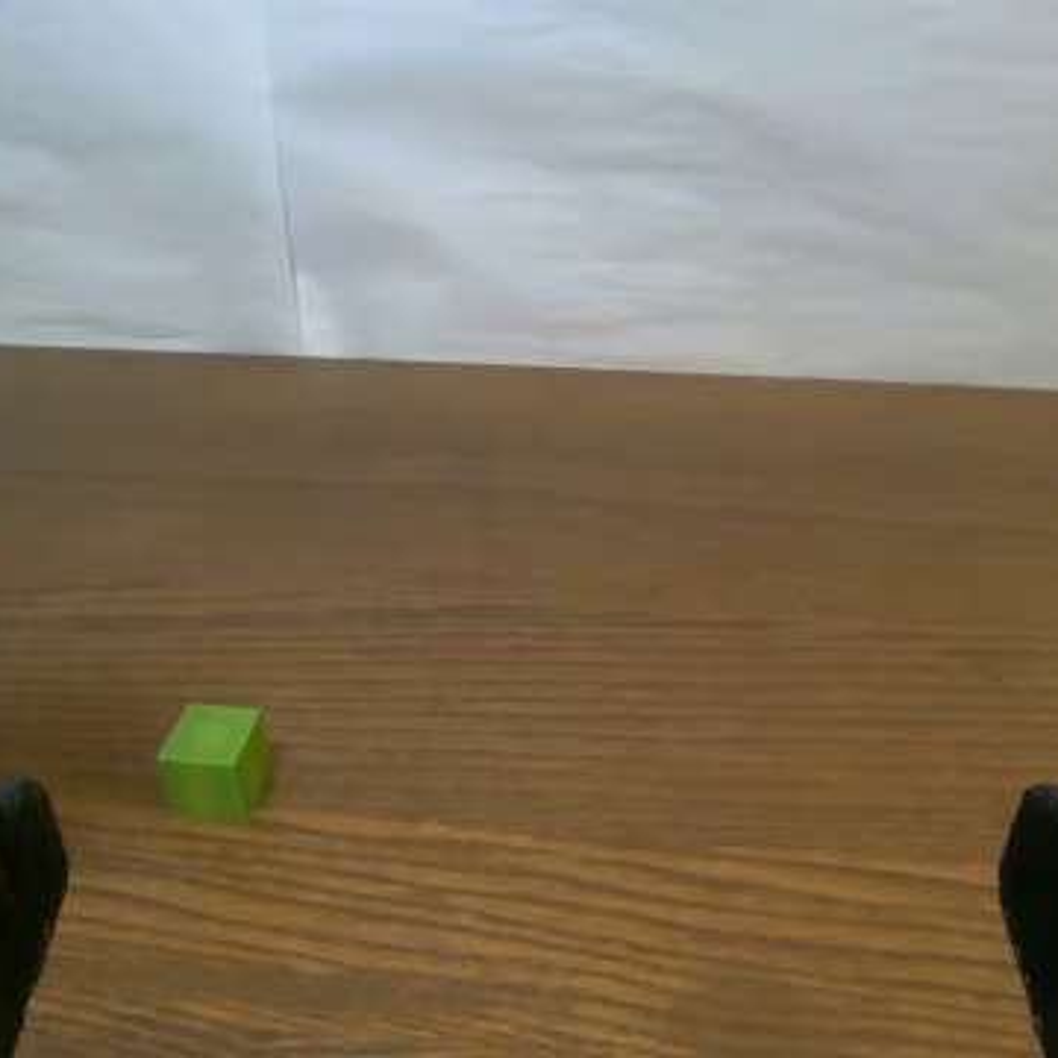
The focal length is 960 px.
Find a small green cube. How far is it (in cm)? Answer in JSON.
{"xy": [216, 753], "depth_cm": 30.8}
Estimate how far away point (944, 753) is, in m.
0.344
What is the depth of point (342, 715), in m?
0.361
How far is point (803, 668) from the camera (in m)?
0.382
